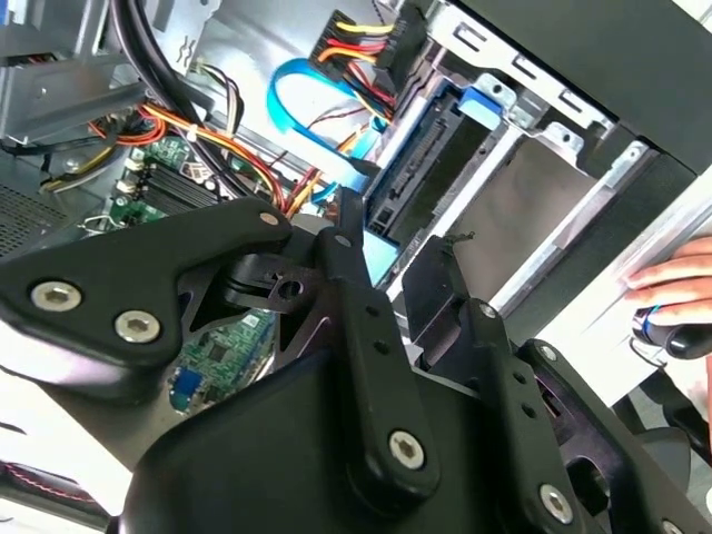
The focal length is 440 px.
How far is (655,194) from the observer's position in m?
0.171

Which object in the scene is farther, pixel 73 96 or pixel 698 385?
pixel 698 385

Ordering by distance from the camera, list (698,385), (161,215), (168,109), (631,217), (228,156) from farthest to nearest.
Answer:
(698,385), (161,215), (228,156), (168,109), (631,217)

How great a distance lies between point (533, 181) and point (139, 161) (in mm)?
276

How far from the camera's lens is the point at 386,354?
0.082 meters

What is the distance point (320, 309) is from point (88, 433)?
50 mm

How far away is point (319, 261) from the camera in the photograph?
109 mm

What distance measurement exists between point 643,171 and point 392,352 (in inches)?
5.73

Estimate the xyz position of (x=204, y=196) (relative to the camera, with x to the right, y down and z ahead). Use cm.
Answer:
(-11.7, -5.3, 34.3)

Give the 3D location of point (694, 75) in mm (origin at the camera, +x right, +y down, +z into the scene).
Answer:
(118, -66, 151)

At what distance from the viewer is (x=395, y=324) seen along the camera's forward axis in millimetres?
90

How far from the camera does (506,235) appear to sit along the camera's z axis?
0.274m

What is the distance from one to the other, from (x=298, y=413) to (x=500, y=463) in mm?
36

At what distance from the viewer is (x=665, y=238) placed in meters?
0.368

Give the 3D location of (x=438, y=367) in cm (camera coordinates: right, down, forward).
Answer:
(2.3, 2.8, 12.0)

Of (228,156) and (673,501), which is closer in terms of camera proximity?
(673,501)

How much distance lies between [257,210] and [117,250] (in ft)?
0.125

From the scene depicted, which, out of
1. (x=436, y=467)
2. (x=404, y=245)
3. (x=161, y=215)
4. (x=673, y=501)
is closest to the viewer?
(x=436, y=467)

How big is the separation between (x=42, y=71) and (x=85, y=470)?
0.655ft

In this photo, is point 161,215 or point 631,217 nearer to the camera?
point 631,217

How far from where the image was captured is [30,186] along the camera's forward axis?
0.333m

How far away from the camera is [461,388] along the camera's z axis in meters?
0.094

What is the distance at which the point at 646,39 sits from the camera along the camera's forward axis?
14.7 centimetres
